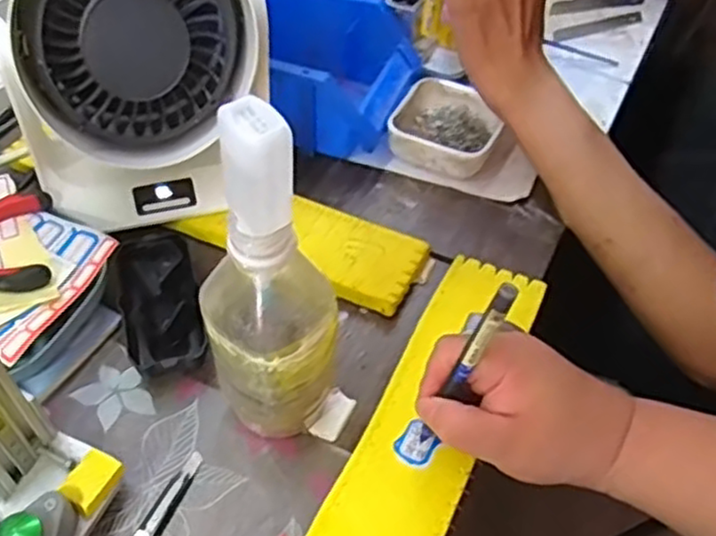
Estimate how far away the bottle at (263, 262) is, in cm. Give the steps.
Edges: (221, 105), (304, 432)
Physical size ≈ 16.9 cm
Size in pixels = √((304 - 221)² + (432 - 105)²) = 337 px
Focal length ≈ 710 px
Depth = focal length × physical size / size in pixels = 710 × 16.9 / 337 = 35.6 cm
